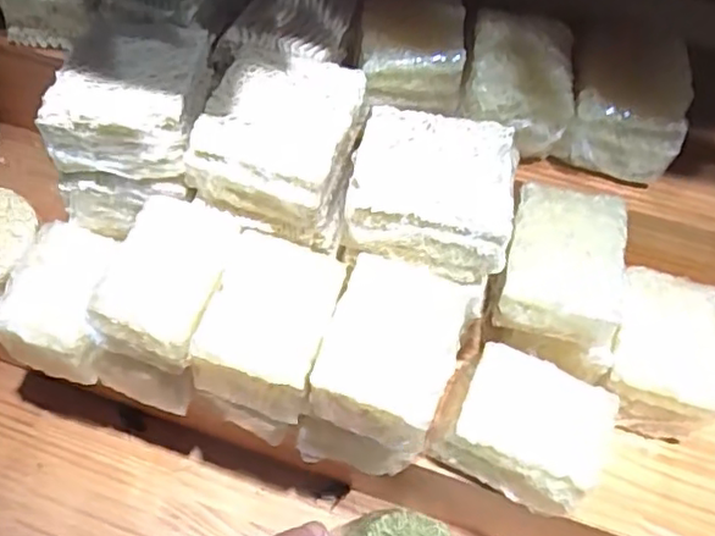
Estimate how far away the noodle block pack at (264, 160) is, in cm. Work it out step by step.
Endpoints: (305, 57), (260, 230)
Actual size ≈ 14.9 cm
Apparent size = sqrt((305 - 260)^2 + (230 - 57)^2) = 179 px
Focal length ≈ 680 px
Depth = focal length * actual size / apparent size = 680 * 14.9 / 179 = 56.6 cm
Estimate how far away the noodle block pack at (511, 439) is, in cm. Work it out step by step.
Endpoints: (465, 393), (606, 467)
Actual size ≈ 12.8 cm
Apparent size = sqrt((606 - 465)^2 + (467 - 393)^2) = 159 px
Depth = focal length * actual size / apparent size = 680 * 12.8 / 159 = 54.7 cm
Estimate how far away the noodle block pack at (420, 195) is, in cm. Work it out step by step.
Endpoints: (441, 115), (441, 275)
Actual size ≈ 12.5 cm
Apparent size = 275 - 115 = 160 px
Depth = focal length * actual size / apparent size = 680 * 12.5 / 160 = 53.1 cm
